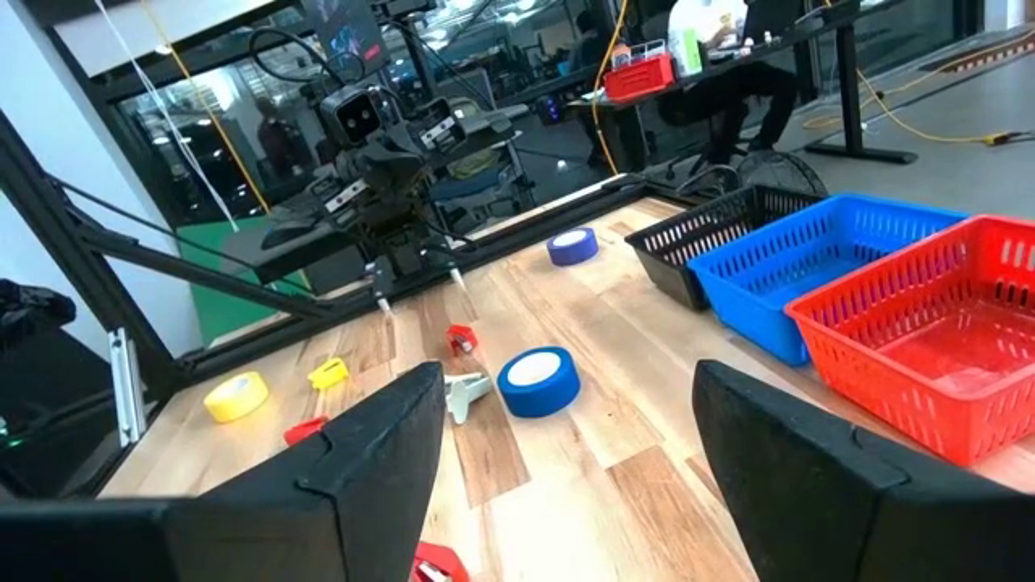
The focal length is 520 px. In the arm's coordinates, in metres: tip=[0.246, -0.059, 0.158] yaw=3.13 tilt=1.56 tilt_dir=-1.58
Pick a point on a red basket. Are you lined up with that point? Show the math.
Red basket: pixel (917, 328)
Spot straight below the gripper: below the image
Error right in the image: about 0.199 m
Error up in the image: about 0.209 m
Image right, in the arm's axes = (cos(yaw), sin(yaw)) = (cos(3.13), sin(3.13)) = (-1.000, 0.012)
Image up, in the arm's axes = (-sin(yaw), cos(yaw)) = (-0.012, -1.000)
Move = error right * image right + error up * image up = 0.199 * (-1.000, 0.012) + 0.209 * (-0.012, -1.000) = (-0.202, -0.207) m
Target = tip + move = (0.246, -0.059) + (-0.202, -0.207) = (0.044, -0.266) m
Length of the move = sqrt((-0.202)^2 + (-0.207)^2) = 0.289 m
Lined up (within 0.02 m)? 0.289 >= 0.02, so no
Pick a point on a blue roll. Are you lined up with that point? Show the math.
Blue roll: pixel (537, 380)
Spot straight below the gripper: below the image
Error right in the image: about -0.052 m
Error up in the image: about 0.249 m
Image right, in the arm's axes = (cos(yaw), sin(yaw)) = (cos(3.13), sin(3.13)) = (-1.000, 0.012)
Image up, in the arm's axes = (-sin(yaw), cos(yaw)) = (-0.012, -1.000)
Move = error right * image right + error up * image up = -0.052 * (-1.000, 0.012) + 0.249 * (-0.012, -1.000) = (0.049, -0.250) m
Target = tip + move = (0.246, -0.059) + (0.049, -0.250) = (0.295, -0.309) m
Length of the move = sqrt(0.049^2 + (-0.250)^2) = 0.255 m
Lined up (within 0.02 m)? 0.255 >= 0.02, so no
